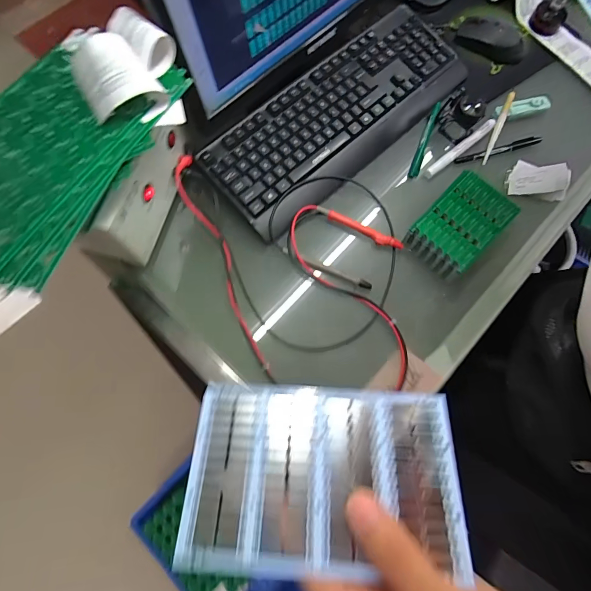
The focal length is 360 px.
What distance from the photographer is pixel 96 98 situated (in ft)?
1.055

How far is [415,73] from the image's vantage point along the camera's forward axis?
0.541 m

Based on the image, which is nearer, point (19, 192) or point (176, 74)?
point (19, 192)

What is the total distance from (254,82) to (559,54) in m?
0.527

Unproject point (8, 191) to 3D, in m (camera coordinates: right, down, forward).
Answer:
(-0.262, -0.095, 0.321)

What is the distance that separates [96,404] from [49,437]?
0.258 feet

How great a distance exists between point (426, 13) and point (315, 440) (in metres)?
0.731

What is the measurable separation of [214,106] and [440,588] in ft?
1.622

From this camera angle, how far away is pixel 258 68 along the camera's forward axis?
0.450 metres

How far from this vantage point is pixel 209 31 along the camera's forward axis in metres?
0.605

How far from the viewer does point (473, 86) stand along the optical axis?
0.590 m

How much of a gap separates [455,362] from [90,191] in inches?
17.91

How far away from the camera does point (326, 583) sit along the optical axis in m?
0.168

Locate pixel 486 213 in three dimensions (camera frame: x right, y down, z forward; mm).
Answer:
(253, -108, 477)

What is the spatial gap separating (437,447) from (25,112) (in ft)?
1.485

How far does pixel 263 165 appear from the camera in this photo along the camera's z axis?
0.492m

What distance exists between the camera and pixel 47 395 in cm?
58.2

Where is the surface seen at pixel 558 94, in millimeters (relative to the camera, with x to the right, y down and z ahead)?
(407, -311, 557)

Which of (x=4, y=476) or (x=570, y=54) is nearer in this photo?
(x=4, y=476)

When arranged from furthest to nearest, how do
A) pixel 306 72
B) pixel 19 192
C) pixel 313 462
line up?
pixel 306 72, pixel 19 192, pixel 313 462

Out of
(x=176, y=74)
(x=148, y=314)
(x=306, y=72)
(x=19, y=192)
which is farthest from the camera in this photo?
(x=306, y=72)

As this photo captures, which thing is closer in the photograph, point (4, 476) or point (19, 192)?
point (19, 192)

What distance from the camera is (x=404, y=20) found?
0.555 metres
